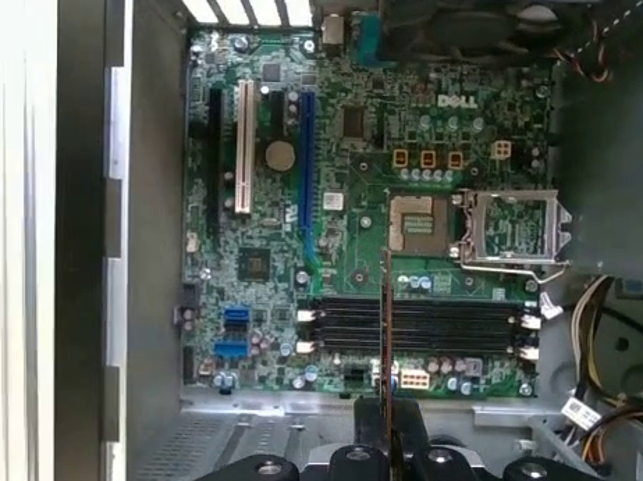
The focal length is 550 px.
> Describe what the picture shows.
A black gripper holds a thin board edge-on above a green Dell motherboard inside an open metal computer case.
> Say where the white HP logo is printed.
The logo says DELL, not HP.
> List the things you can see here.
There is a motherboard, an open CPU socket, black memory slots, blue connectors, a coin battery, a dark fan, cables, a metal case and a black gripper.
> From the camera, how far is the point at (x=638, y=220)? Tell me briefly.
The point at (x=638, y=220) sits 26.6 centimetres from the camera.
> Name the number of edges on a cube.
Twelve edges.
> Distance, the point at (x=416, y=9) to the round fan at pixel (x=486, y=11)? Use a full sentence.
As the crow flies, the point at (x=416, y=9) to the round fan at pixel (x=486, y=11) is 3.3 centimetres.
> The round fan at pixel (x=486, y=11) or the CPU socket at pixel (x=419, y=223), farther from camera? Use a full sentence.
Between the round fan at pixel (x=486, y=11) and the CPU socket at pixel (x=419, y=223), the greater distance from the camera belongs to the CPU socket.
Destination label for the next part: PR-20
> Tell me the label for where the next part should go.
The next part should go to PR-20.
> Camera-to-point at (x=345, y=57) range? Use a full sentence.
In camera coordinates, the point at (x=345, y=57) has a depth of 37.6 centimetres.
